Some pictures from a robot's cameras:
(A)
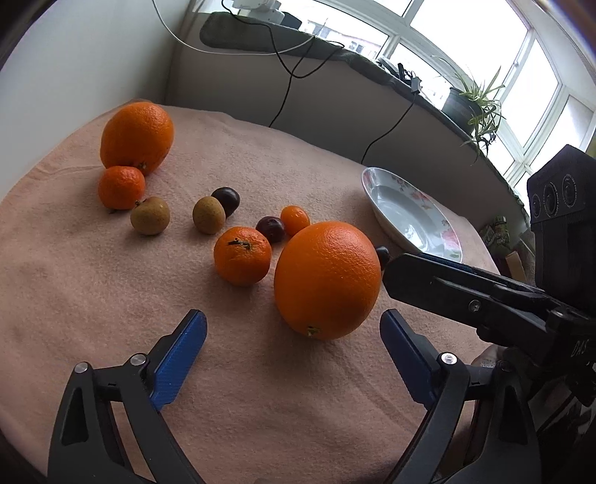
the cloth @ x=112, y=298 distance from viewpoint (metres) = 0.103
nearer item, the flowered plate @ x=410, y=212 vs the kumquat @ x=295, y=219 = kumquat
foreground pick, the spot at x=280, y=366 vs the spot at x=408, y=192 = spot at x=280, y=366
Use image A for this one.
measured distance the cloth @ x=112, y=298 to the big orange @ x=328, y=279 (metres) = 0.125
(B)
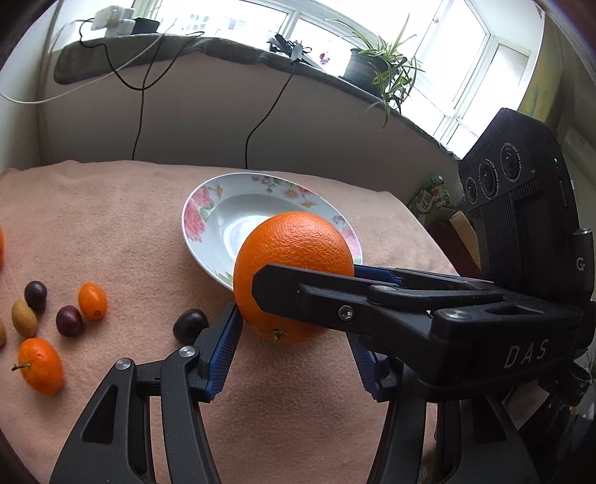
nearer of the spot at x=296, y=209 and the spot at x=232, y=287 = spot at x=232, y=287
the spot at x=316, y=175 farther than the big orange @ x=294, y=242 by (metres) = 0.466
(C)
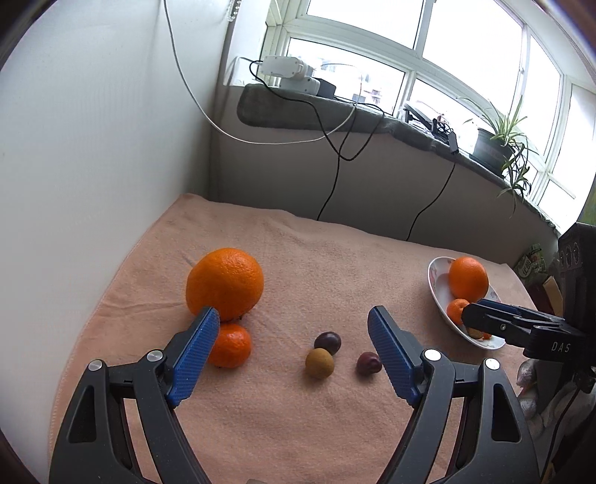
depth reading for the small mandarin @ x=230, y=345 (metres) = 0.159
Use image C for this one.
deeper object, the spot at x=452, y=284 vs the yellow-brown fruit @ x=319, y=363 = spot at x=452, y=284
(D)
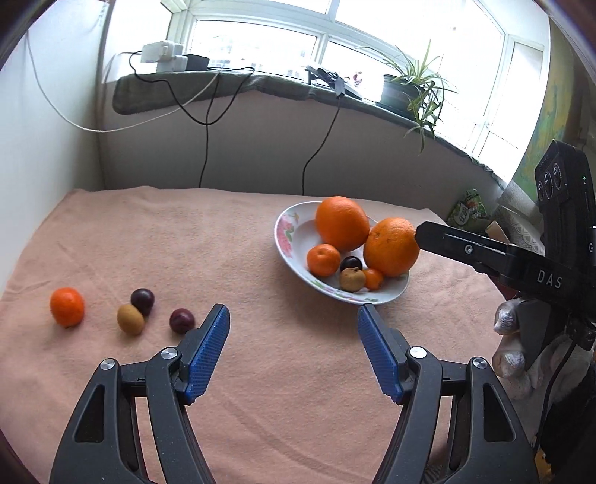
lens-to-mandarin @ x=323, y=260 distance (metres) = 0.243
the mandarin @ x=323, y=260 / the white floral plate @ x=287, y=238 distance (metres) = 0.054
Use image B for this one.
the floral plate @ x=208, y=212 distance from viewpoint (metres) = 0.208
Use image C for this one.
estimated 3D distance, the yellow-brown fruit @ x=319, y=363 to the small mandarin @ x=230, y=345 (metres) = 0.073
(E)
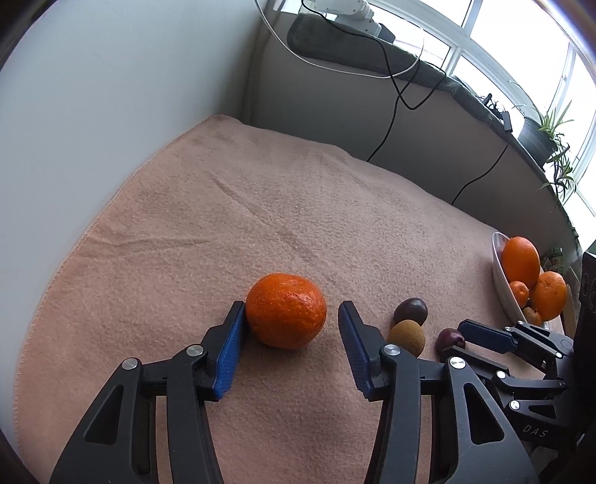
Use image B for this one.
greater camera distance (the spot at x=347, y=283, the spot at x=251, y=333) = spot at x=251, y=333
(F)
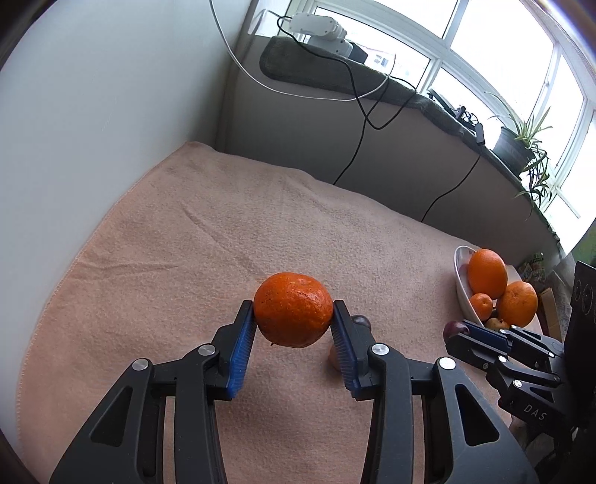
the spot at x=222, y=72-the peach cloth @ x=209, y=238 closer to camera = peach cloth @ x=209, y=238
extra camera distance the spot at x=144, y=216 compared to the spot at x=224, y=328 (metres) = 0.086
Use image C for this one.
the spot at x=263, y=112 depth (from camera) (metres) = 0.387
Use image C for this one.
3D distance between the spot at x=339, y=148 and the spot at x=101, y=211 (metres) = 0.418
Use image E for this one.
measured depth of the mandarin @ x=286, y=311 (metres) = 0.098
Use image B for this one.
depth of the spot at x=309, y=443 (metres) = 0.112
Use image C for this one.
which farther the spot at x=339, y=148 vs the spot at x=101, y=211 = spot at x=339, y=148
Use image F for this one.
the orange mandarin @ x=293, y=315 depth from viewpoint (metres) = 0.098
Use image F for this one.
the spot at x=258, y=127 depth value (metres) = 0.397
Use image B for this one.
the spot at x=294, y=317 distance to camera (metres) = 0.079
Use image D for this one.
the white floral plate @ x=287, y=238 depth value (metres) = 0.270
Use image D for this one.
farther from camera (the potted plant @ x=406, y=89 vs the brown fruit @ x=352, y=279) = potted plant
